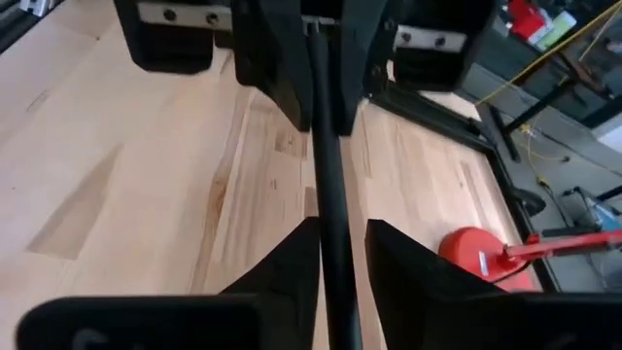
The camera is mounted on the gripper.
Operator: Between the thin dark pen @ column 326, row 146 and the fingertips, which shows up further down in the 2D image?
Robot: The fingertips are further down in the 2D image.
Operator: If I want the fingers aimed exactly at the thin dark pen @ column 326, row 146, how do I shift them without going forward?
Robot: 0.008 m to the left and 0.025 m up should do it.
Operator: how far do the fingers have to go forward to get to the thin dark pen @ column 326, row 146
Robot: About 0.014 m, forward only.
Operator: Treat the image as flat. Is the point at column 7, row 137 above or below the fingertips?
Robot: In the image, the point at column 7, row 137 is above the fingertips.
